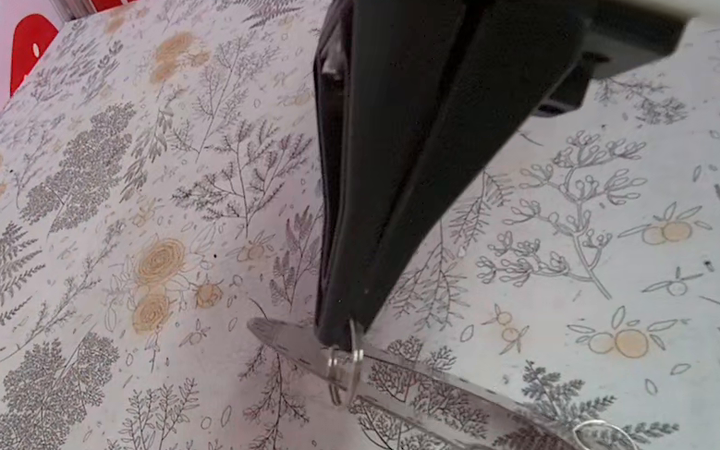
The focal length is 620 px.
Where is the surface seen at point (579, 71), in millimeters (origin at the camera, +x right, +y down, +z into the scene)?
(53, -36, 190)

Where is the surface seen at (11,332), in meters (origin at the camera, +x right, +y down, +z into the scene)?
(-0.246, 0.070, 0.392)

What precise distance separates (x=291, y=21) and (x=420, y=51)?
0.44 metres

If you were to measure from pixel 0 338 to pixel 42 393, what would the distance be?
0.250 ft

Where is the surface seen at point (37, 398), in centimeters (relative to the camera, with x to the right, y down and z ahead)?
(-19.9, 10.0, 34.2)

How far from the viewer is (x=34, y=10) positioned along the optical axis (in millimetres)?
750

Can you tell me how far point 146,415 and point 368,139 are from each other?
0.774 ft

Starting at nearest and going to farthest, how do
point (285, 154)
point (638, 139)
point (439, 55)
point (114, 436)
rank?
point (439, 55) < point (114, 436) < point (638, 139) < point (285, 154)

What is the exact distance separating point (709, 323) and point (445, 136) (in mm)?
189

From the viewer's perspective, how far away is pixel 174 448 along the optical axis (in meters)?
0.30

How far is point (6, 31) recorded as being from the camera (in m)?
0.70

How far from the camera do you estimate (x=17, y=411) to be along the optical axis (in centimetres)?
34.0

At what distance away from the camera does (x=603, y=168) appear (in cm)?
35.3

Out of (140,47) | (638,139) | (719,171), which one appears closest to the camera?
(719,171)

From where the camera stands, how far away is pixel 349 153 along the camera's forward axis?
0.14m

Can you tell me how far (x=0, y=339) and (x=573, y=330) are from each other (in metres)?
0.35

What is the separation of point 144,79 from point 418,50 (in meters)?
0.50

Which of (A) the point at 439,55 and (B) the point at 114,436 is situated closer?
(A) the point at 439,55

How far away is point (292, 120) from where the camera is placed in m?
0.46

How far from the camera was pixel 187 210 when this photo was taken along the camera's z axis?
425mm

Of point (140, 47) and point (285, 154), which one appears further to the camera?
point (140, 47)

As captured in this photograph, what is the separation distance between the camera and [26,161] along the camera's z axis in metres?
0.55

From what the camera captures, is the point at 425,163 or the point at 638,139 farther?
the point at 638,139
